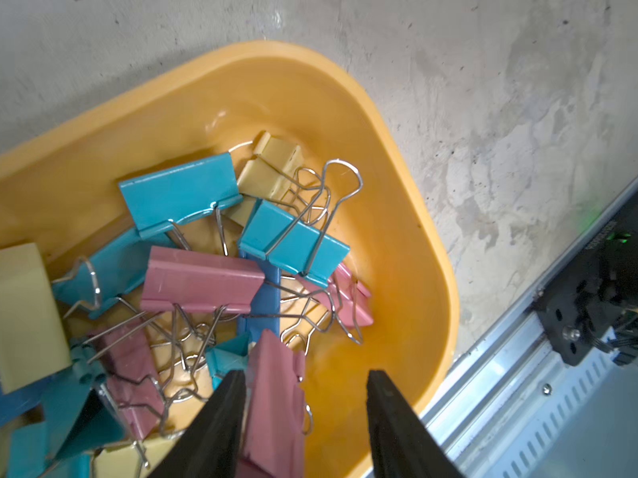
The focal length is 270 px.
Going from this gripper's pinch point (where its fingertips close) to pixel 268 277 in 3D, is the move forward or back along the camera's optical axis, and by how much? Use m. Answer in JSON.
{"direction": "forward", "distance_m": 0.040}

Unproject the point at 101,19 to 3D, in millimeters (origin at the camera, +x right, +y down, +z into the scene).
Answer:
(-107, -101, 125)

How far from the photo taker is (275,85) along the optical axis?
11.2cm

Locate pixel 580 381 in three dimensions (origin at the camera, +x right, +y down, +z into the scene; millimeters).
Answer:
(242, 124, 262)

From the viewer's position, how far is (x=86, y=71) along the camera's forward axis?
0.407 ft

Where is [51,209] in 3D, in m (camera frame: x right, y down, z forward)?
(-0.107, -0.011, 0.103)

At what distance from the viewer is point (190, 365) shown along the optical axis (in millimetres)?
146

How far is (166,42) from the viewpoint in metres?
0.134

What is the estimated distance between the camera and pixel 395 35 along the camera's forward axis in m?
0.178

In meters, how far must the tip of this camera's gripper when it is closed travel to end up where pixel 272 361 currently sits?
0.016

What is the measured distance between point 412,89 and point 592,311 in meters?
0.244

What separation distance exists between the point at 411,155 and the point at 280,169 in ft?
0.321

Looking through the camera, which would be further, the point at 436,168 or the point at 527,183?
the point at 527,183

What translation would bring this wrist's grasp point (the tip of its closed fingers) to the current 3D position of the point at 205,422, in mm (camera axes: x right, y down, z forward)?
(-23, -7, -33)

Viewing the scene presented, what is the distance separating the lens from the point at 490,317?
224 millimetres

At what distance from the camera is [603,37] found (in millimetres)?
245

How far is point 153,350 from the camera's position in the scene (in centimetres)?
14.0

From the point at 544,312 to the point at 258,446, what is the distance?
26.0 cm

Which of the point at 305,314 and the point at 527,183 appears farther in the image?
the point at 527,183

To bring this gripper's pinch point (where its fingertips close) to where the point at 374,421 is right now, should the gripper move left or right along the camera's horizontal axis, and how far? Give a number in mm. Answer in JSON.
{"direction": "right", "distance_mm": 22}

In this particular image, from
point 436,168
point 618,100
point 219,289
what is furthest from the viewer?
point 618,100

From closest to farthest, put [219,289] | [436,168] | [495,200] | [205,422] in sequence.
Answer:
[205,422] → [219,289] → [436,168] → [495,200]

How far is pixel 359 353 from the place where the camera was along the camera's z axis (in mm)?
168

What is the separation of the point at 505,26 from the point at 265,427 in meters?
0.291

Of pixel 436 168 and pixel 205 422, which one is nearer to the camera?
pixel 205 422

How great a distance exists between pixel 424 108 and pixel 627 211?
23.9 centimetres

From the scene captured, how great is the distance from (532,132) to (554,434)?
25.2cm
